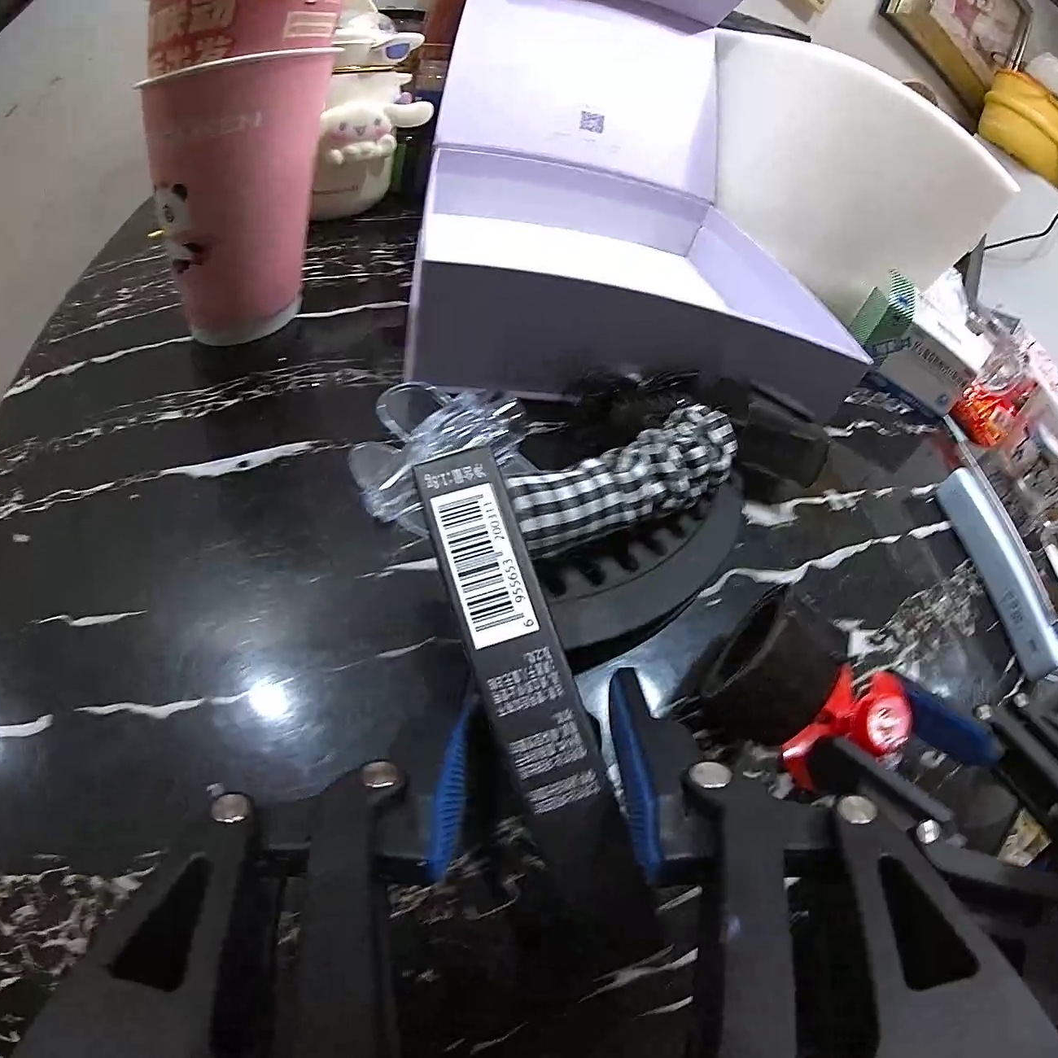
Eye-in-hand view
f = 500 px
How far into the scene is the white barcode label @ (498, 611), counting from the camera?
=> 9.6 centimetres.
What gripper opening do I need for the white barcode label @ (498, 611)?
=> roughly 1.3 centimetres
How far does the white barcode label @ (498, 611) extend at its longest?
=> I'd say 3.3 centimetres.
Estimate depth: the pink paper cup @ (222, 233).
=> Estimated at 13.6 centimetres.
I want to know how far the white barcode label @ (498, 611) is from the pink paper cup @ (222, 233).
=> About 18.2 centimetres, straight-line.
